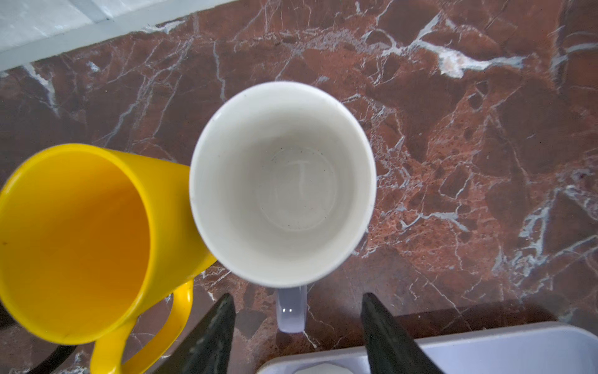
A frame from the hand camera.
Input: How far from the camera would you say the lavender mug @ (281, 181) is? Reply in plain English.
Output: As far as I can tell, the lavender mug @ (281, 181) is 176 mm from the camera.
Input: The yellow mug @ (81, 239) and the tabletop @ (485, 146): distance? Reply in plain English.
Output: The tabletop @ (485, 146) lies at a distance from the yellow mug @ (81, 239) of about 285 mm.
Input: How far does the yellow mug @ (81, 239) lie from the point of view of this shot? Reply in plain English.
Output: The distance between the camera and the yellow mug @ (81, 239) comes out to 119 mm.
Input: The spot at pixel (91, 123) from the lavender mug @ (281, 181), distance? Reply in plain English.
Output: The Euclidean distance from the spot at pixel (91, 123) to the lavender mug @ (281, 181) measures 195 mm.
Input: I'd like the distance from the camera to the spot at pixel (50, 166). Reply in plain English.
Output: The depth of the spot at pixel (50, 166) is 97 mm.
